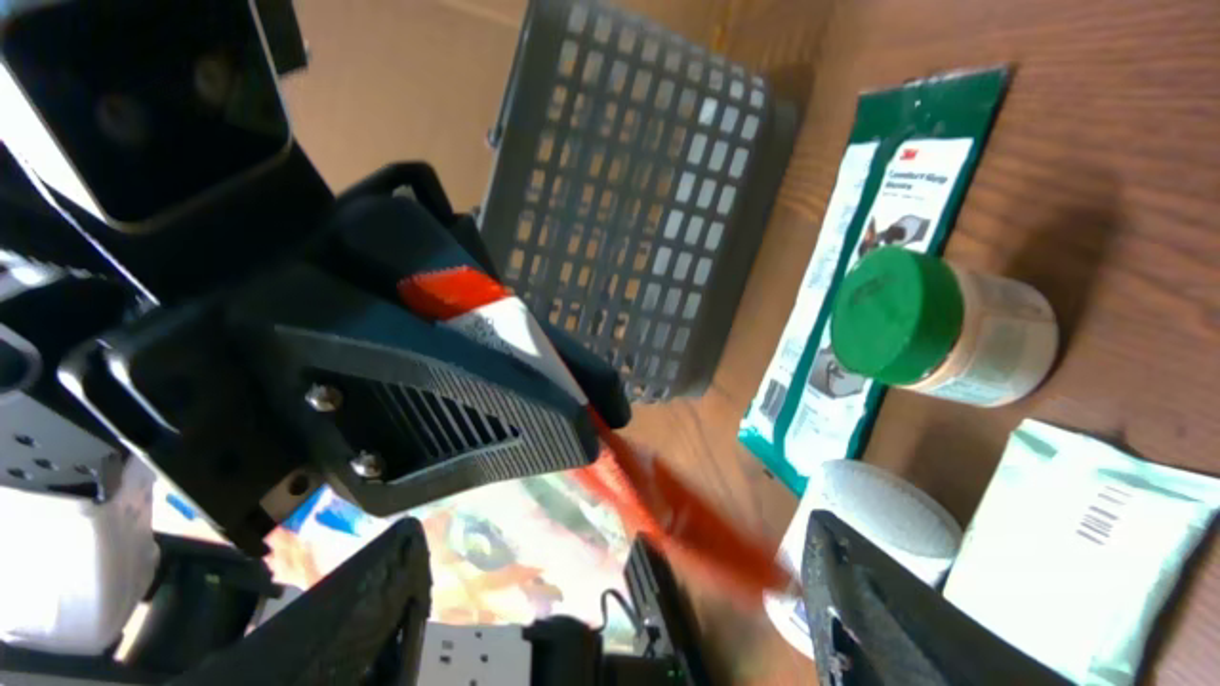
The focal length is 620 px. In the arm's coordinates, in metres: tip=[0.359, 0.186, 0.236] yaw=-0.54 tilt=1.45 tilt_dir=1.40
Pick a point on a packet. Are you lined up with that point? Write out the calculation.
Packet: at (1087, 532)
Where the gripper would land if it went straight down: right of the image
Offset right in the image ≈ -0.067 m
Offset up in the image ≈ 0.072 m
Image right, in the arm's axes = (cos(yaw), sin(yaw)) = (cos(-0.54), sin(-0.54)) = (0.858, -0.514)
Image up, in the arm's axes = (-sin(yaw), cos(yaw)) = (0.514, 0.858)
Move = offset right × image right + offset up × image up = -0.067 × (0.858, -0.514) + 0.072 × (0.514, 0.858) = (-0.020, 0.096) m
Target = tip + move = (0.359, 0.186) + (-0.020, 0.096) = (0.339, 0.282) m
Distance to move = √((-0.020)² + 0.096²) = 0.098 m
Lined up (within 0.02 m)? 0.098 ≥ 0.02, so no
